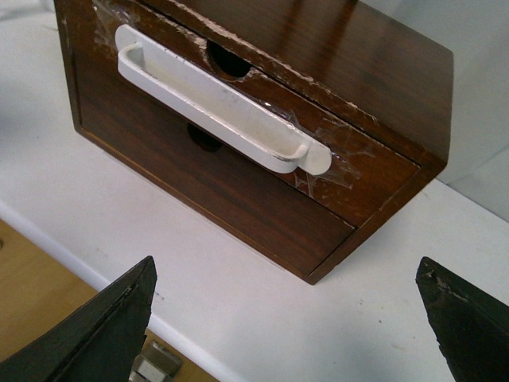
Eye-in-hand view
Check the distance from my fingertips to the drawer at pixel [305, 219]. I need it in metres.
Distance is 0.206 metres.

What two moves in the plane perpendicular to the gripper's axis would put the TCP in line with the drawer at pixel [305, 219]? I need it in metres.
To center the drawer at pixel [305, 219] on the tool axis, the gripper moves 0.039 metres right and 0.102 metres down.

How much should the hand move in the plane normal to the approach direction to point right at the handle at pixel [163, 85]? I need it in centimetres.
The gripper should go 7.7 centimetres left and 2.2 centimetres up.

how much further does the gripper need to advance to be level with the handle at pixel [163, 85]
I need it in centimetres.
17.2 centimetres.

